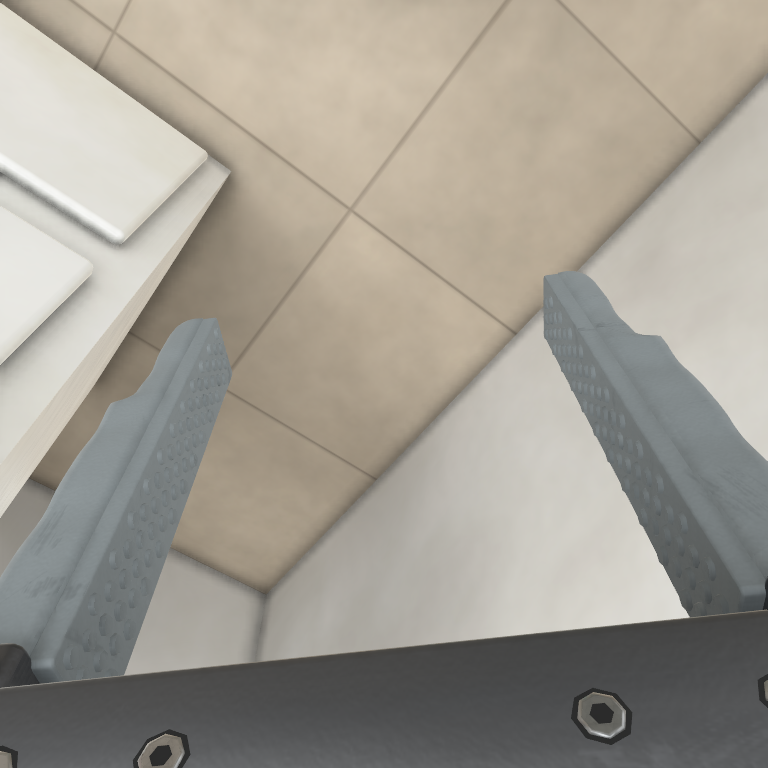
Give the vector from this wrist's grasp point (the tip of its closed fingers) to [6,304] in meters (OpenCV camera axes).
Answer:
(-0.285, -0.045, 0.331)

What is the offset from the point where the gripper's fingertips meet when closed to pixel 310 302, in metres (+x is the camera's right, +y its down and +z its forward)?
(-0.138, -0.139, 1.076)

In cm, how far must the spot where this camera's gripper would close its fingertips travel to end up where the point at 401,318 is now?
110.2

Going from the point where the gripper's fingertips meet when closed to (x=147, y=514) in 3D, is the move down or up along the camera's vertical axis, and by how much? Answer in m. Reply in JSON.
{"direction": "down", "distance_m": 0.036}

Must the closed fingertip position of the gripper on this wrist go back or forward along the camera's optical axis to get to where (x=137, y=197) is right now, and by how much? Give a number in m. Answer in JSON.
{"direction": "forward", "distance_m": 0.606}

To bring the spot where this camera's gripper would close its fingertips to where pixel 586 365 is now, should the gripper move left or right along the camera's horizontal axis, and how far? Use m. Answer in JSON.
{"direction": "right", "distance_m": 0.040}

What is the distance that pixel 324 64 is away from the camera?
103.9 centimetres

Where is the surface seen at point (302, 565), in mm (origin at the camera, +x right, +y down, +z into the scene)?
(-191, 425, 1544)

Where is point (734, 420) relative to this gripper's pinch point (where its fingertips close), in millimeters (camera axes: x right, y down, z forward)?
(392, 56, 570)

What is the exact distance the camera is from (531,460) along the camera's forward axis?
1016 millimetres

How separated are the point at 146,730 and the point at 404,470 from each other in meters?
1.321

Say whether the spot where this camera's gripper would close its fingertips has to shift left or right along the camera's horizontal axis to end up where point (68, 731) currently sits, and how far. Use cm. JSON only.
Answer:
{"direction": "left", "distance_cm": 2.8}

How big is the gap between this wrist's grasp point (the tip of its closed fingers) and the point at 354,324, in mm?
1107

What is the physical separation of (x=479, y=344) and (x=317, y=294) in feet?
1.084

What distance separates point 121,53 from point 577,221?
31.49 inches

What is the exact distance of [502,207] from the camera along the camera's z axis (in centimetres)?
116.0

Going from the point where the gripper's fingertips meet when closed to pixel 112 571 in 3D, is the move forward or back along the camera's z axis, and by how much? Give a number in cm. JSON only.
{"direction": "back", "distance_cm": 7.1}

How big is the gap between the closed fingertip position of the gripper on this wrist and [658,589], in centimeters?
65.0

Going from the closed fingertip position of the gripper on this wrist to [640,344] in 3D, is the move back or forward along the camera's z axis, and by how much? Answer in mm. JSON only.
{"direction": "back", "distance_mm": 43}

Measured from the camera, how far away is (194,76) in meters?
1.044
